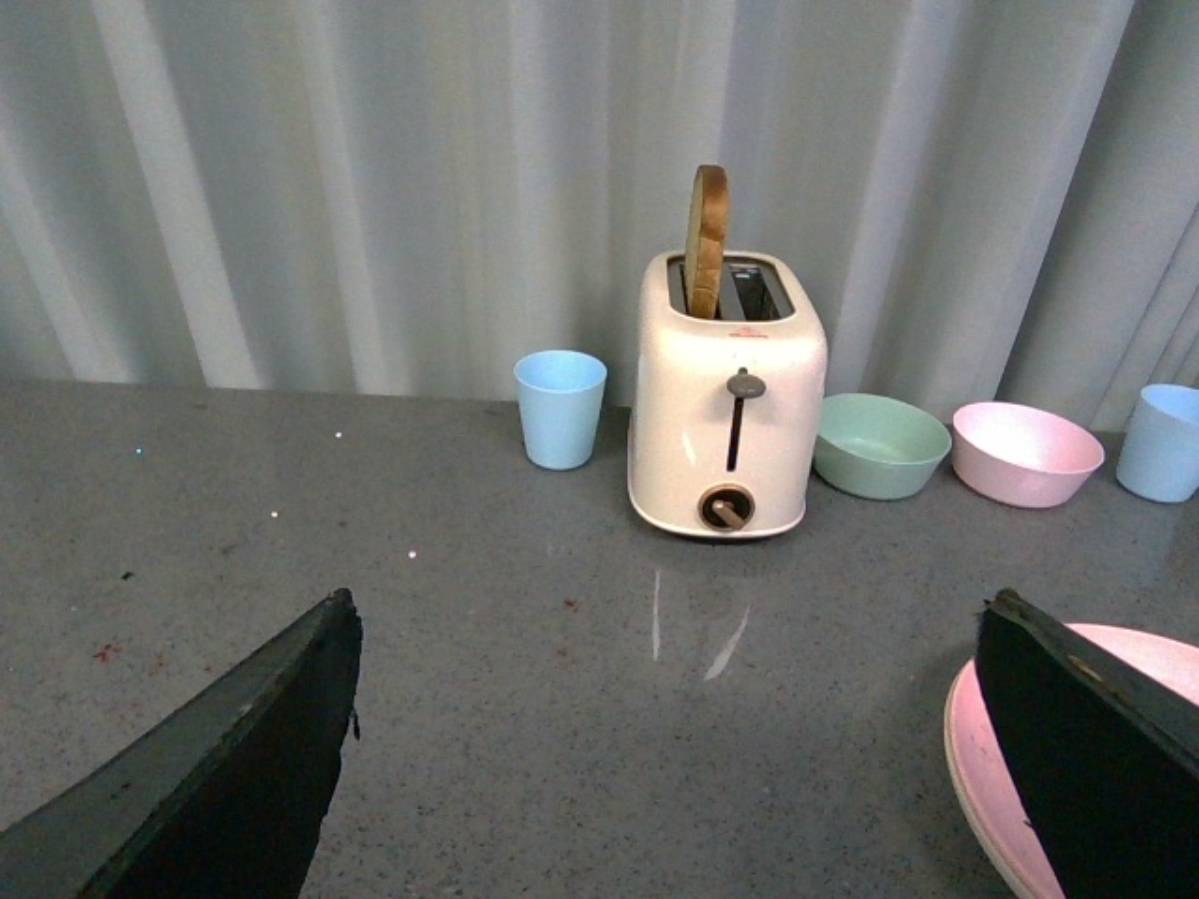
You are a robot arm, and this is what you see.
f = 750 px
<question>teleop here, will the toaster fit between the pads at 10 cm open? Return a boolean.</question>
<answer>False</answer>
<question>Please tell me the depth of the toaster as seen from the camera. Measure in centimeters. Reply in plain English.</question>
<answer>Roughly 47.4 cm from the viewpoint.</answer>
